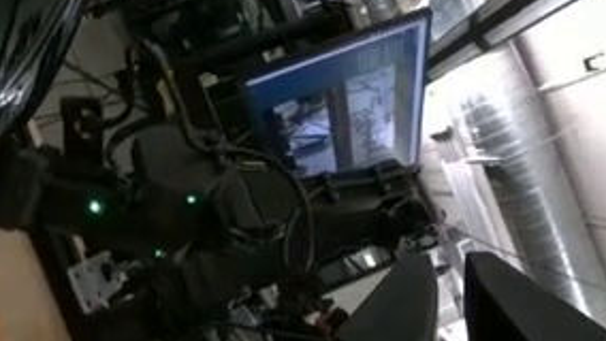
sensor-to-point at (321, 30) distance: 1.51 m.
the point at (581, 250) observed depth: 4.44 m.
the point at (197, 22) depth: 5.21 m.
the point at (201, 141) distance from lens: 0.54 m.
